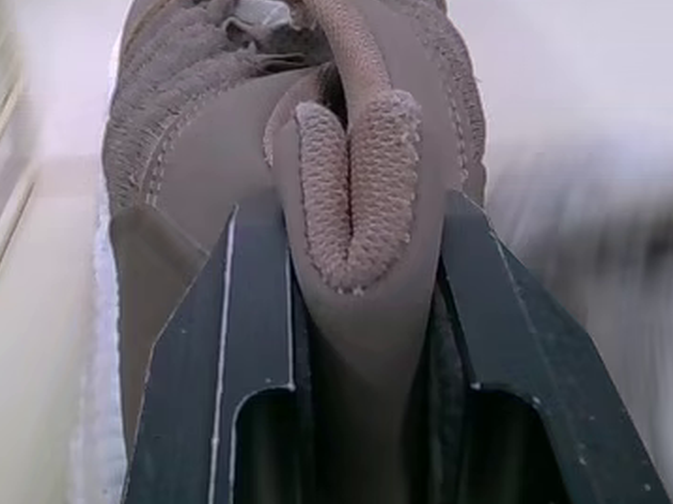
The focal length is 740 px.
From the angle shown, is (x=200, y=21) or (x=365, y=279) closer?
(x=365, y=279)

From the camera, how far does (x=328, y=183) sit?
7.5cm

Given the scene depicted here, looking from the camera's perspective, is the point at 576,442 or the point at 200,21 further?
the point at 200,21

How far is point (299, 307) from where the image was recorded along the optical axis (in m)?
0.07

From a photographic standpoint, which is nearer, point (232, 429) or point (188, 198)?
point (232, 429)

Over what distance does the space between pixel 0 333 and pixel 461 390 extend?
0.19 m

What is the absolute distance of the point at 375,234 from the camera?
70mm

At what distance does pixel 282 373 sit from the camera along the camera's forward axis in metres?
0.06

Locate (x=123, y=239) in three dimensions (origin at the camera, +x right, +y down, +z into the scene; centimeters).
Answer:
(-3.5, -0.2, 11.9)

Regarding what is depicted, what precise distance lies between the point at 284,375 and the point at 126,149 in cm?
7.5

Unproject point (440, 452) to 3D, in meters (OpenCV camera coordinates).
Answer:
(0.009, 0.018, 0.070)

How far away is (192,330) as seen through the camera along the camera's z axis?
0.215ft

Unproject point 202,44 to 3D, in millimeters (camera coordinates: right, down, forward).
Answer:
(-25, -39, 132)

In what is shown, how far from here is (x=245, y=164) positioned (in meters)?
0.10

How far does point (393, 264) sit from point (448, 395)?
0.01 metres

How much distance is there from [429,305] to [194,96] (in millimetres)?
66

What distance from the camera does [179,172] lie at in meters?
0.11

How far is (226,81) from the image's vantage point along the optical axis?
4.76 inches

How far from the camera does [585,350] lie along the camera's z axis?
0.07 m
